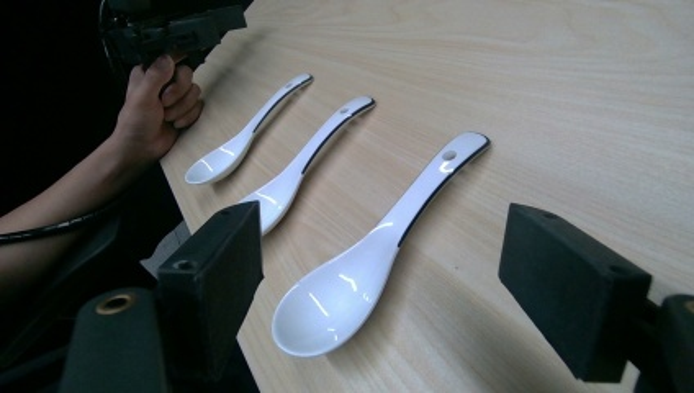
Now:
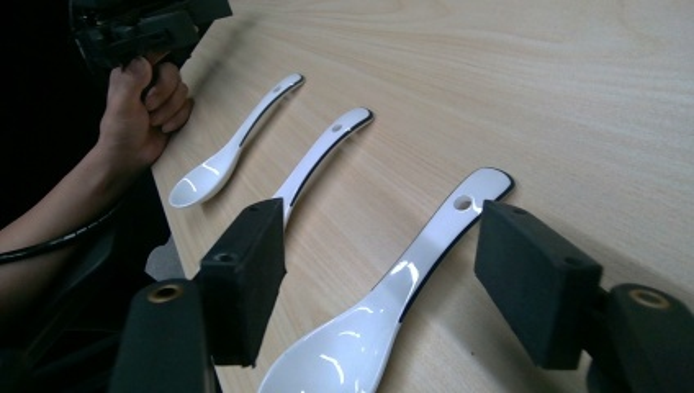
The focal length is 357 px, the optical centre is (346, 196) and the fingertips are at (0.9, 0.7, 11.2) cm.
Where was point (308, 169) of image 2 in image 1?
[316, 146]
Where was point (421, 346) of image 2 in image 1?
[414, 268]
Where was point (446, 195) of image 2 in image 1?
[434, 155]
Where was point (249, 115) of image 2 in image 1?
[262, 108]
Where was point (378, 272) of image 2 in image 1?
[377, 219]
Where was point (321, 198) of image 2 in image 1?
[328, 169]
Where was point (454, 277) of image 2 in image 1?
[440, 214]
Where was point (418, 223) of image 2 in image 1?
[411, 178]
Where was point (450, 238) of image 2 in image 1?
[436, 184]
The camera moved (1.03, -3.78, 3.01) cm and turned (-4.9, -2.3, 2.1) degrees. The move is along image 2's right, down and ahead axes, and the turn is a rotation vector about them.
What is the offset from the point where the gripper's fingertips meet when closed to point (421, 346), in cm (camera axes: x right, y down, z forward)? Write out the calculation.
In image 1: (414, 268)
Lens distortion: small
With the camera's turn undone = (414, 268) rotated by (4.9, 2.3, -2.1) degrees = (430, 234)
Parallax in y = 234 - 346 = -112 px
Pixels from centre = 234 - 196 = 38 px
Depth = (focal length * move down - pixels from centre * move ahead) / parallax = (357 * (-3.78) - 38 * 3.01) / (-112) = (-1349.46 - 114.38) / (-112) = -1463.84 / (-112) = 13.1 cm
Right of the camera = (x - centre x) * depth / focal length = (421 - 346) * 13.1 / 357 = 2.8 cm
Down from the camera = (y - centre y) * depth / focal length = (346 - 196) * 13.1 / 357 = 5.5 cm
Offset = (right, down, depth) - fingertips = (2.8, 5.5, 13.1) - (0.9, 0.7, 11.2) = (1.9, 4.8, 1.9) cm
Would the fingertips close on that exact spot? no
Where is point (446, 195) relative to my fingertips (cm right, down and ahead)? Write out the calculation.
In image 1: (434, 155)
Lens distortion: small
With the camera's turn undone = (434, 155) rotated by (4.9, 2.3, -2.1) degrees = (449, 119)
Parallax in y = 119 - 195 = -76 px
Pixels from centre = 119 - 196 = -77 px
Depth = (focal length * move down - pixels from centre * move ahead) / parallax = (357 * (-3.78) - (-77) * 3.01) / (-76) = (-1349.46 - (-231.77)) / (-76) = -1117.69 / (-76) = 14.7 cm
Right of the camera = (x - centre x) * depth / focal length = (446 - 346) * 14.7 / 357 = 4.1 cm
Down from the camera = (y - centre y) * depth / focal length = (195 - 196) * 14.7 / 357 = 0.0 cm
Offset = (right, down, depth) - fingertips = (4.1, 0.0, 14.7) - (0.9, 0.7, 11.2) = (3.2, -0.7, 3.5) cm
Would the fingertips close on that exact spot? no
